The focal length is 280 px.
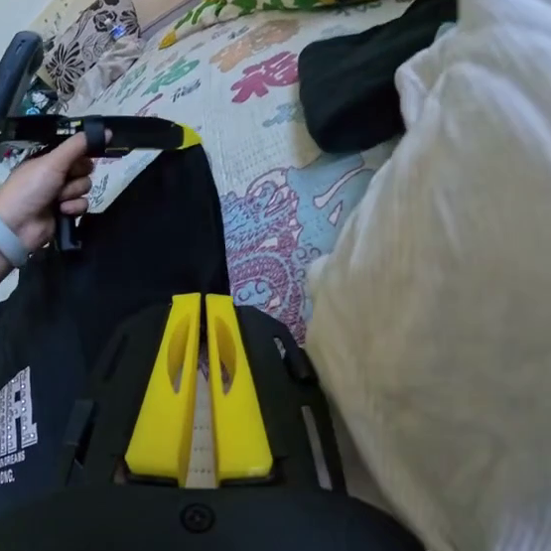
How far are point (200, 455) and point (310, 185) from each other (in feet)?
0.600

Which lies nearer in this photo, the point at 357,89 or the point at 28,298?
the point at 357,89

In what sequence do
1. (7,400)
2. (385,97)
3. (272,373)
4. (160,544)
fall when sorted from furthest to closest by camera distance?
1. (7,400)
2. (385,97)
3. (272,373)
4. (160,544)

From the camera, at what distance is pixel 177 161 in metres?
0.255

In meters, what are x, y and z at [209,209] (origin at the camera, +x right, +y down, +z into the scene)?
(-0.049, -0.051, 0.210)

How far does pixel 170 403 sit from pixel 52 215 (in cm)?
24.5

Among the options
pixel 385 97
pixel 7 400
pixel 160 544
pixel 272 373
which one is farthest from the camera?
pixel 7 400

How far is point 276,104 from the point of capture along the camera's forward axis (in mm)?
255

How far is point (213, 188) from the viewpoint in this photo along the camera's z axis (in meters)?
0.224

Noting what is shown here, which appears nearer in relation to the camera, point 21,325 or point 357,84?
point 357,84

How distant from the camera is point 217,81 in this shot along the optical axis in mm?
340

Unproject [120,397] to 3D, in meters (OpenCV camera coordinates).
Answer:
(-0.041, 0.033, 0.063)

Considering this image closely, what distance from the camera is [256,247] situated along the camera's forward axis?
184mm

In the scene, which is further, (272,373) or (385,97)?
(385,97)

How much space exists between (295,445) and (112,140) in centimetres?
26.7

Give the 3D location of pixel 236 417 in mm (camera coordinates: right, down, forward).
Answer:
(-9, 37, 66)

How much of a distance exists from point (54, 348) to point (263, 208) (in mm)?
250

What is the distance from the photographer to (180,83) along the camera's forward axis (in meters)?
0.406

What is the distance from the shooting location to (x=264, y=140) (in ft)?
0.762

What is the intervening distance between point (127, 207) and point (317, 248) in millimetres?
202

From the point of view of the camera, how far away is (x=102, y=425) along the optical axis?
0.054 meters

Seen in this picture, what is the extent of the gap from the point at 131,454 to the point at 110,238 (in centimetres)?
24.8

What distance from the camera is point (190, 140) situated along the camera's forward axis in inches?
10.16
